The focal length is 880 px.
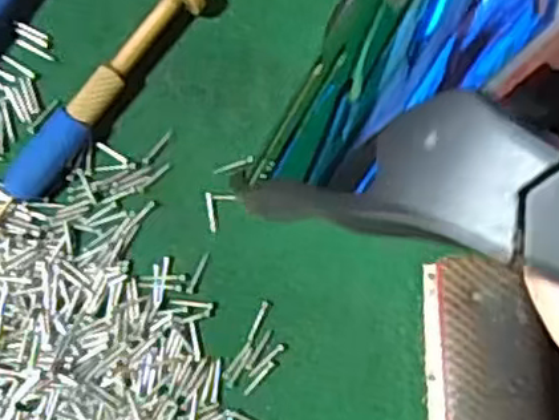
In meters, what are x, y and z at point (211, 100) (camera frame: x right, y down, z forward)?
(-0.020, -0.033, 0.260)

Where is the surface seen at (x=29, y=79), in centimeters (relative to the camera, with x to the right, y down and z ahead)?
(-7.4, -3.9, 25.8)

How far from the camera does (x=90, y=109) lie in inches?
9.77

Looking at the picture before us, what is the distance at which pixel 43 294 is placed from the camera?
247 mm

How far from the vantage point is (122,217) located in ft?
0.828

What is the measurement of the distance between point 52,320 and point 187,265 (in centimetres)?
4.1

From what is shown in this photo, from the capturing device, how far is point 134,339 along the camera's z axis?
0.806 feet

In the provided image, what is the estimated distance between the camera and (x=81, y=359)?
243mm

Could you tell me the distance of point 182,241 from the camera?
0.252 m

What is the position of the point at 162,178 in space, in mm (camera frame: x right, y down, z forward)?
(-34, -9, 255)

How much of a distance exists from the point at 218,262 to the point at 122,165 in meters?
0.040

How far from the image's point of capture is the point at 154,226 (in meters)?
0.252

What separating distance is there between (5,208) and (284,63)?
3.63 inches

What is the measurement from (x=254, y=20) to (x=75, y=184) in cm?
7.3

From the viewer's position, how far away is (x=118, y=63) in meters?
0.250

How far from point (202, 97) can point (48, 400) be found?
0.317 feet

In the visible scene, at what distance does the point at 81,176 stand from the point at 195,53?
0.050 meters

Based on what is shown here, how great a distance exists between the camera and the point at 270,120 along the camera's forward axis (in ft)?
0.851
